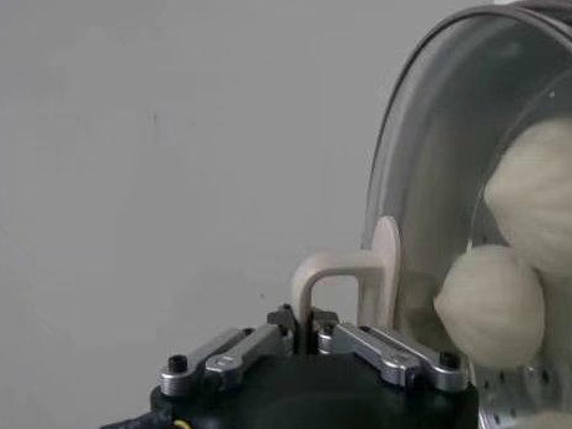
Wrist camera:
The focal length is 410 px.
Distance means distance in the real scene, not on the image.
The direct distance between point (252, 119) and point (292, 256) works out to 17.9 centimetres.
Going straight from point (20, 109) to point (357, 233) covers 45.2 centimetres.
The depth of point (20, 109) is 50.5 centimetres.
